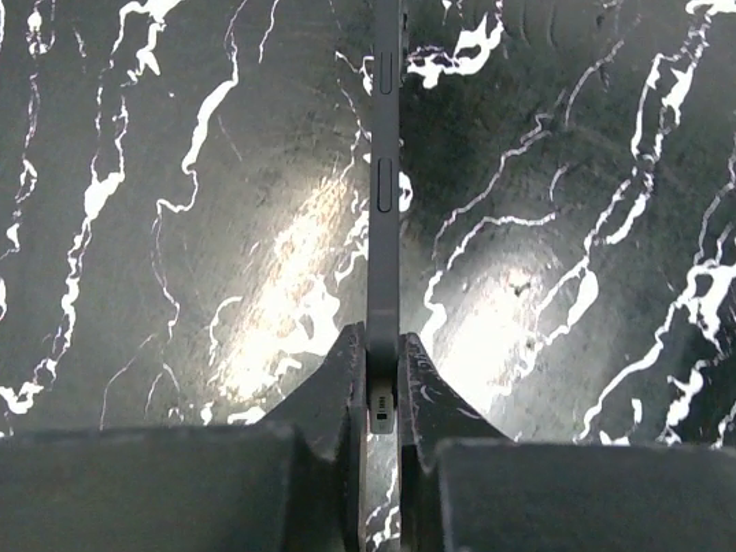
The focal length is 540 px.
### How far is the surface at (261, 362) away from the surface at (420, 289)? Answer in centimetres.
~9.0 cm

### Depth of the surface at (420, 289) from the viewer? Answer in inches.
~10.2 in

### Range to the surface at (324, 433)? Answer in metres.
~0.078 m

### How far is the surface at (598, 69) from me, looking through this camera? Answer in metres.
~0.229 m

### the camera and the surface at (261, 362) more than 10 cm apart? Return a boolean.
true

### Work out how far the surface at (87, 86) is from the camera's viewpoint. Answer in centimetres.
~26.1 cm

